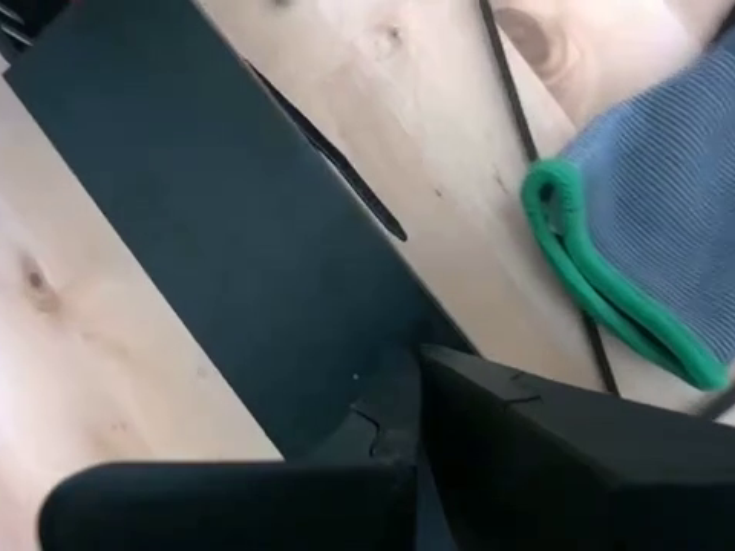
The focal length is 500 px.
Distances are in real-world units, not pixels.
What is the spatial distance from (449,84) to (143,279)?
0.12 m

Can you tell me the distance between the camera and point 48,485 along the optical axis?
0.576 ft

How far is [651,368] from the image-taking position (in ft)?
0.49

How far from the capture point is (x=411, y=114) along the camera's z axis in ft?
0.53

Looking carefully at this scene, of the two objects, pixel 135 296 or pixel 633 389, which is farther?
pixel 135 296

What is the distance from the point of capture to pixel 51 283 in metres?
0.18

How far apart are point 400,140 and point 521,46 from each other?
0.05 m

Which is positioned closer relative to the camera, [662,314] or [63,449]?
[662,314]

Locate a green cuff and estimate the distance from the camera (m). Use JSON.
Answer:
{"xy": [676, 230], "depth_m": 0.138}

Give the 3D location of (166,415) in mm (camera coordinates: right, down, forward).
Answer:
(-69, 48, 170)

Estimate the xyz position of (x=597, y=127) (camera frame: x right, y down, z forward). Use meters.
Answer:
(0.064, -0.041, 0.138)

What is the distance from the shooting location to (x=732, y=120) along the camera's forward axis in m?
0.14

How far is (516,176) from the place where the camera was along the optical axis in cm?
15.7

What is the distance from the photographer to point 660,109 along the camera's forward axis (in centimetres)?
13.7

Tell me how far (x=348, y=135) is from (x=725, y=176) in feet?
0.37

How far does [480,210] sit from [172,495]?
13.8cm

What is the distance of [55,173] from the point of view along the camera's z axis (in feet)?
0.58
